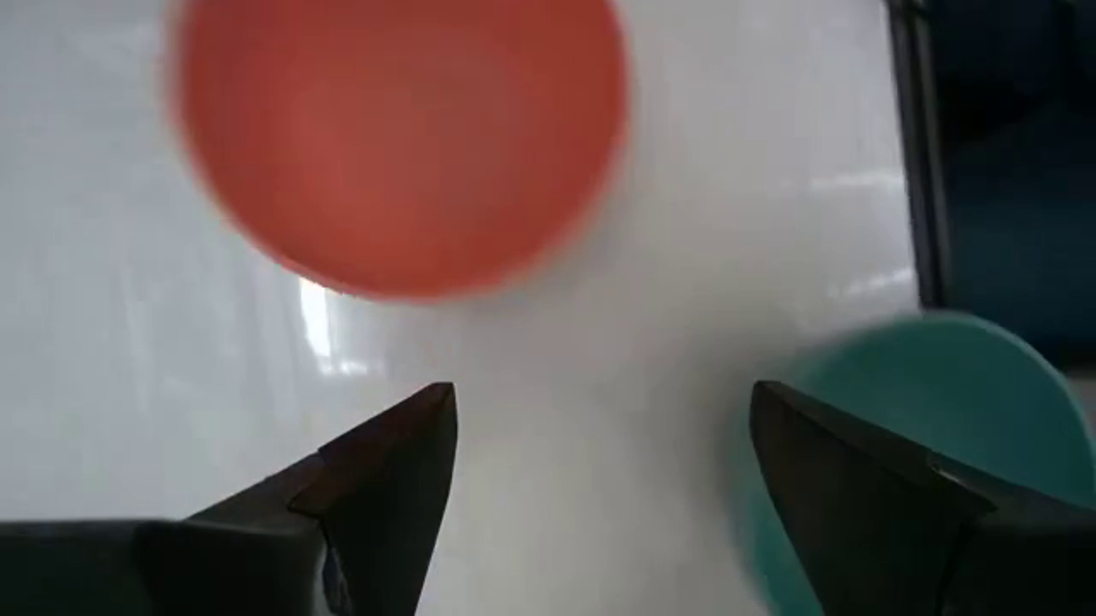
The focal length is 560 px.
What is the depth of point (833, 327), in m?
0.30
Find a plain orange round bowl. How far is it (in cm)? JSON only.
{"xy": [405, 122], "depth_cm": 25.7}
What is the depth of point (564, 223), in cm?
22.0
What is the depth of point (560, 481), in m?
0.27
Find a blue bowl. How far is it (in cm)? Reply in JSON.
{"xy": [934, 375], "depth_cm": 25.6}
